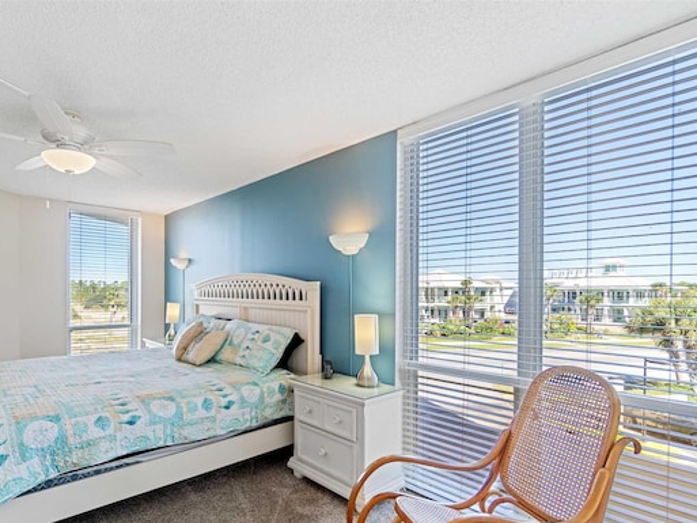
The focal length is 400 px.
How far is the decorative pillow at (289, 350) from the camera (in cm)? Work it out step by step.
Endpoints: (297, 332), (276, 368)
True size ≈ 35.6 cm
Size in the image = sqrt((297 - 276)^2 + (368 - 332)^2) = 42 px
Depth = focal length * true size / size in the image = 400 * 35.6 / 42 = 339.0 cm
